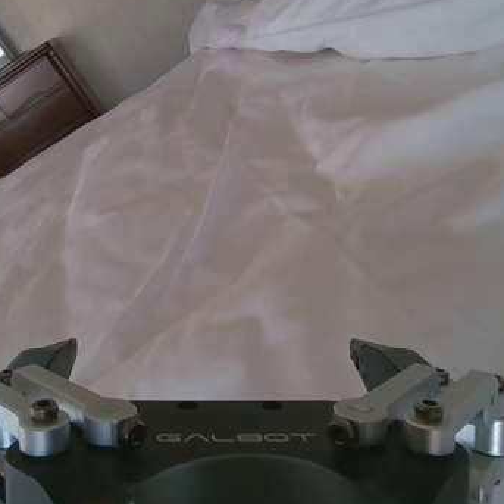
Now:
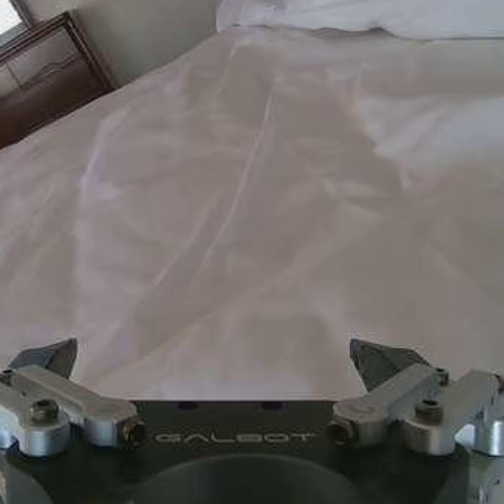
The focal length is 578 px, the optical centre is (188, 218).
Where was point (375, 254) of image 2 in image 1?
[303, 262]
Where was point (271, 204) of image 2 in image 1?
[230, 222]
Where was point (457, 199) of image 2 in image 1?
[369, 209]
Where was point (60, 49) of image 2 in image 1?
[45, 78]
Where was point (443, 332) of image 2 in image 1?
[345, 321]
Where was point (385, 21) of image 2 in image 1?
[331, 44]
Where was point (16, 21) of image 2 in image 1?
[0, 53]
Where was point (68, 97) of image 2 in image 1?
[55, 124]
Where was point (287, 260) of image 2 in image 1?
[242, 271]
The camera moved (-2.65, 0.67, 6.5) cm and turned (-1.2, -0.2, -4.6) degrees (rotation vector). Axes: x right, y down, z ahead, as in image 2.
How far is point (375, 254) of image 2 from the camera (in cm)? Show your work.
Same point in image 1: (303, 262)
Lens distortion: small
Without the rotation = (303, 262) rotated by (1.2, 0.2, 4.6) degrees = (302, 259)
Parallax in x = 302 - 375 = -73 px
Pixels from centre = 302 - 188 = 114 px
Depth = (focal length * move right - pixels from centre * move ahead) / parallax = (578 * (-2.65) - 114 * 6.5) / (-73) = (-1531.7 - 741) / (-73) = -2272.7 / (-73) = 31.1 cm
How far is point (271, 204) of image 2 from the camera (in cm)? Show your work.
Same point in image 1: (230, 222)
Lens distortion: small
Without the rotation = (230, 222) rotated by (1.2, 0.2, 4.6) degrees = (232, 213)
Parallax in x = 232 - 271 = -39 px
Pixels from centre = 232 - 188 = 44 px
Depth = (focal length * move right - pixels from centre * move ahead) / parallax = (578 * (-2.65) - 44 * 6.5) / (-39) = (-1531.7 - 286) / (-39) = -1817.7 / (-39) = 46.6 cm
